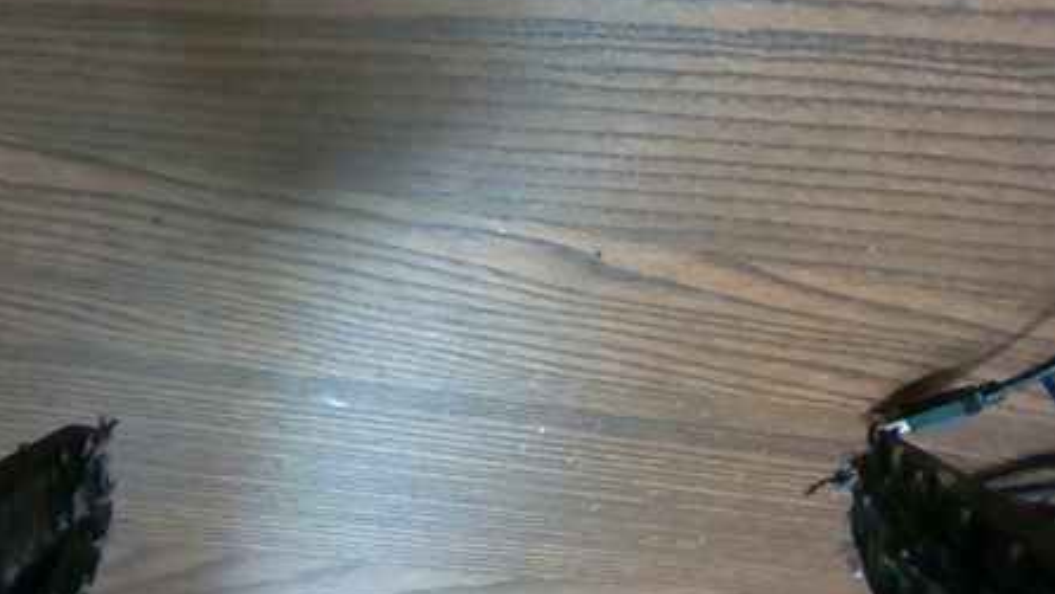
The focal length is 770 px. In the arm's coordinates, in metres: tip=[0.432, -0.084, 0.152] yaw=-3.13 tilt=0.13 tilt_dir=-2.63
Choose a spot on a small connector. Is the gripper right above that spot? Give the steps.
Small connector: pixel (956, 403)
Going straight down, the gripper lands at: (428, 116)
Error right in the picture ≈ 0.210 m
Error up in the picture ≈ -0.124 m
Picture right, in the arm's axes = (cos(yaw), sin(yaw)) = (cos(-3.13), sin(-3.13)) = (-1.000, -0.012)
Picture up, in the arm's axes = (-sin(yaw), cos(yaw)) = (0.012, -1.000)
Move = error right · picture right + error up · picture up = 0.210 · (-1.000, -0.012) + (-0.124) · (0.012, -1.000) = (-0.211, 0.121) m
Goal = tip + move = (0.432, -0.084) + (-0.211, 0.121) = (0.221, 0.037) m
Distance to move = √((-0.211)² + 0.121²) = 0.243 m
Lined up (within 0.02 m)? 0.243 ≥ 0.02, so no
